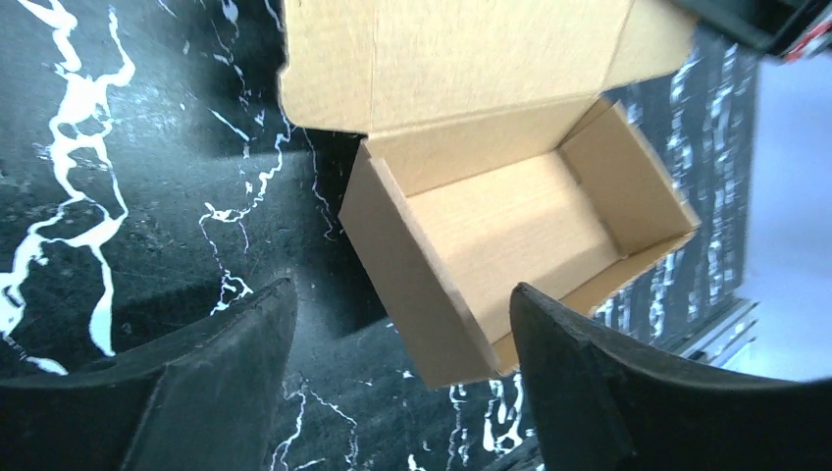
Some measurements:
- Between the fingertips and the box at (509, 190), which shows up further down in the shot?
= the fingertips
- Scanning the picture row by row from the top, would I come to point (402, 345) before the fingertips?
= no
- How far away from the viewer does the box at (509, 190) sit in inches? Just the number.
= 10.2
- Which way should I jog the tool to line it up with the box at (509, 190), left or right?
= right
